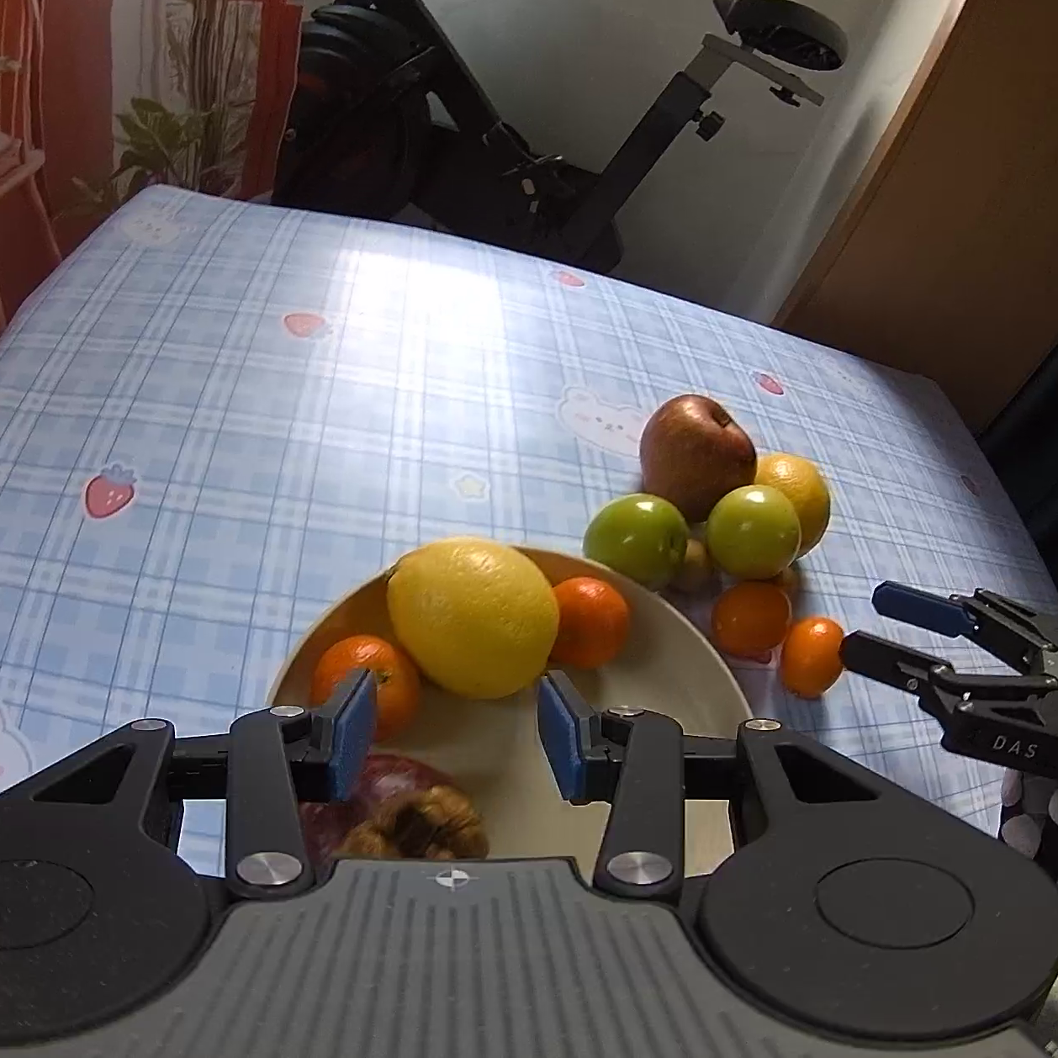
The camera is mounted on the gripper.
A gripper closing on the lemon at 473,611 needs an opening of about 5.5 centimetres.
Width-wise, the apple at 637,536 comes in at 4.4 centimetres.
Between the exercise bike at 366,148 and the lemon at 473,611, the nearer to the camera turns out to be the lemon.
